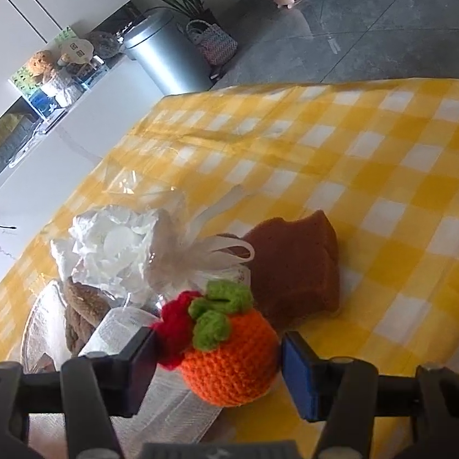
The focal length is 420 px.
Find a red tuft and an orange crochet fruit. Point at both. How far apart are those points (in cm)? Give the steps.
Red tuft: at (173, 327), depth ≈ 12.9 cm
Orange crochet fruit: at (234, 374), depth ≈ 12.4 cm
Difference in the image plane ≈ 2.4 cm
Depth difference = 12.9 - 12.4 = 0.5 cm
Total distance = sqrt(difference in the image plane^2 + depth difference^2) = sqrt(2.4^2 + 0.5^2) = 2.5 cm
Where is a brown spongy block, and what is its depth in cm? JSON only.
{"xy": [295, 267], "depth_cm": 25.2}
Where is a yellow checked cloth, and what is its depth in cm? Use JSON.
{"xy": [430, 178], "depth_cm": 26.9}
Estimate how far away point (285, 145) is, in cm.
39.0
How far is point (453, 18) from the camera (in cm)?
108.9
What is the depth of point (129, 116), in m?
1.790
